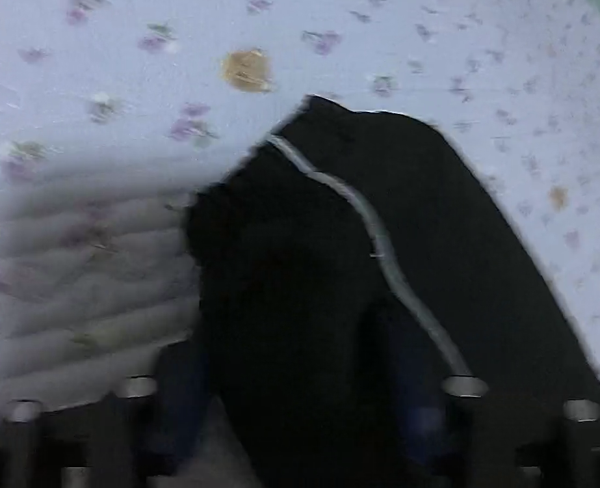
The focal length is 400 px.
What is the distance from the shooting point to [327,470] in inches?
4.11

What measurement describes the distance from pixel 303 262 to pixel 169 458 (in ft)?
0.231

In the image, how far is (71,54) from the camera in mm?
104

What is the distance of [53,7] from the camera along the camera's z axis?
4.07 inches

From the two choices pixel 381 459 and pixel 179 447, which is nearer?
pixel 179 447

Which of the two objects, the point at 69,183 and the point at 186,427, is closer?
the point at 186,427

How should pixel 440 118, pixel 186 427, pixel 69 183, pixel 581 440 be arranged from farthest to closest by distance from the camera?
pixel 440 118 > pixel 69 183 > pixel 186 427 > pixel 581 440

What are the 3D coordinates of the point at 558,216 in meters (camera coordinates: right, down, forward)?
(0.169, -0.014, 0.222)

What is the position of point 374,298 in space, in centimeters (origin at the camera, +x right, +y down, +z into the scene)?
(2.4, 1.8, 12.5)

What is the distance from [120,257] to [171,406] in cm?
5.0

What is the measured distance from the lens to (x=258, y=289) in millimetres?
117

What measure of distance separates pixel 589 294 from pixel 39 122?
1.036ft

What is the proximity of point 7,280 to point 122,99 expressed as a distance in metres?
0.066

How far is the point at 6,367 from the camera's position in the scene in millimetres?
88

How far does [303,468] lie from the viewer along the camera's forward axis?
0.106m

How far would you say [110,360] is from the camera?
105 mm

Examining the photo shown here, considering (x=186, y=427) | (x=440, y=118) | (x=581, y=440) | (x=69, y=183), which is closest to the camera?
(x=581, y=440)

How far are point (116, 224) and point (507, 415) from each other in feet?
0.369

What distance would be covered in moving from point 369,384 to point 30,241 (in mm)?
104

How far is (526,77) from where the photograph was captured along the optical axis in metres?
0.257

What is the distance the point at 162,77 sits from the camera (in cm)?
12.0

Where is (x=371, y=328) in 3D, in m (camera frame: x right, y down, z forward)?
(0.021, 0.025, 0.116)

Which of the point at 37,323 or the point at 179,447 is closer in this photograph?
the point at 179,447
